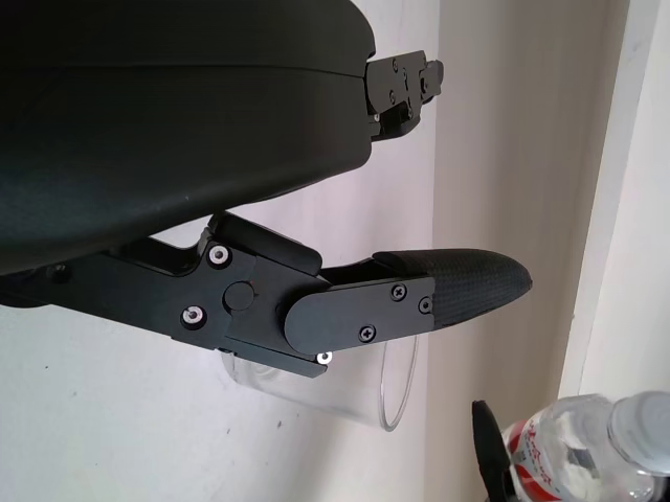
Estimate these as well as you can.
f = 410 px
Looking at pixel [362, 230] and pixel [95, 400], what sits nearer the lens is pixel [95, 400].
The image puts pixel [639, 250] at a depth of 312 mm.
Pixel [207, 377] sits 149 mm from the camera.
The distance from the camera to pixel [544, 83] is 305 mm.
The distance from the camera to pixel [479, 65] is 323 mm.
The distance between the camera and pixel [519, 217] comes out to 343 mm.
